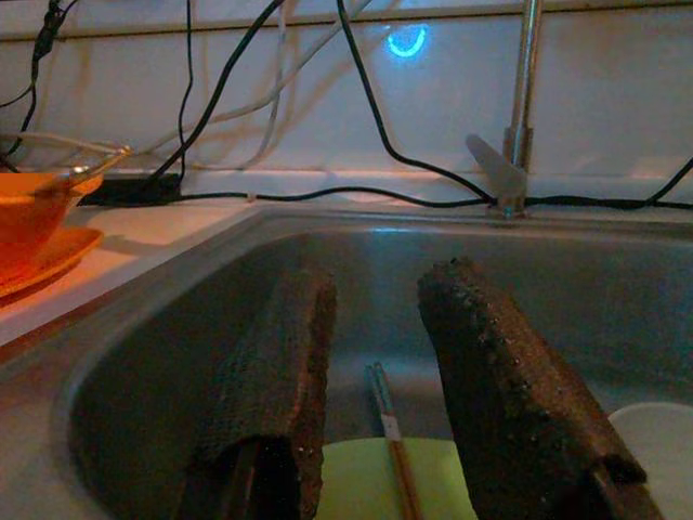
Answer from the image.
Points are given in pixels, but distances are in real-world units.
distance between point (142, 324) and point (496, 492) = 224 mm
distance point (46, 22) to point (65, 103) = 97 mm
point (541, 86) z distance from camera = 457 mm
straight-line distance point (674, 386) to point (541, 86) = 315 mm
